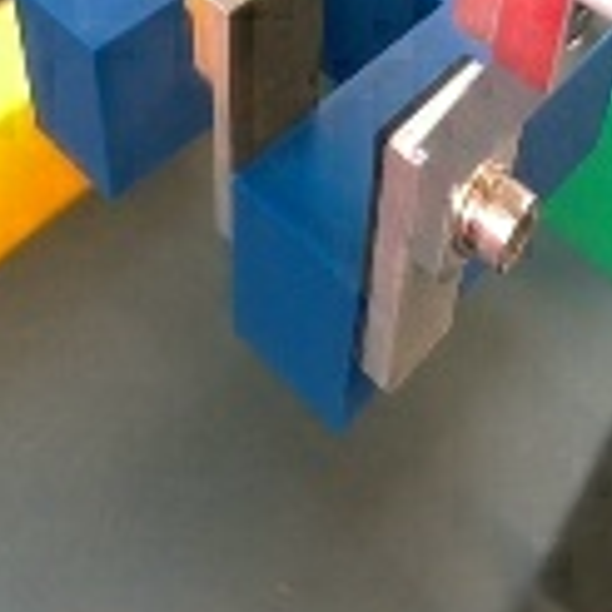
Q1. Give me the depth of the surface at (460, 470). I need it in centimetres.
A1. 21.9 centimetres

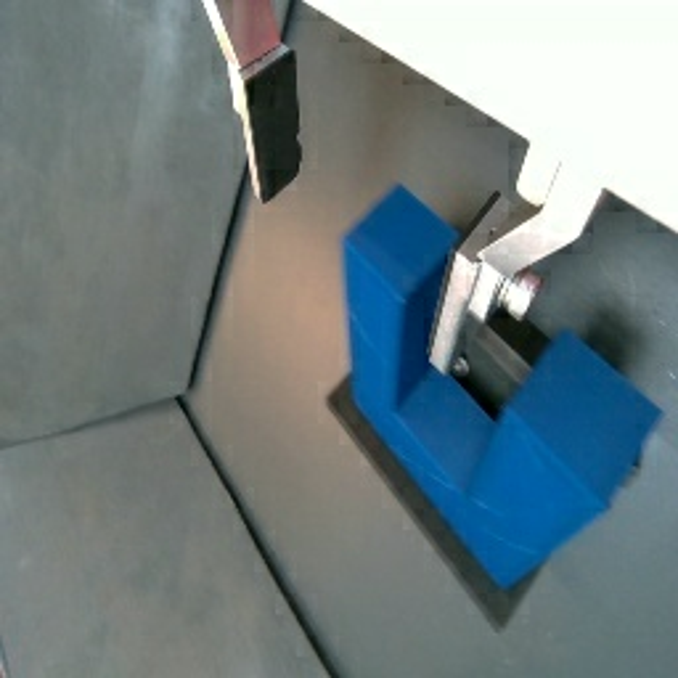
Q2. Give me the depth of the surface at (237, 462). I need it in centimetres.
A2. 35.5 centimetres

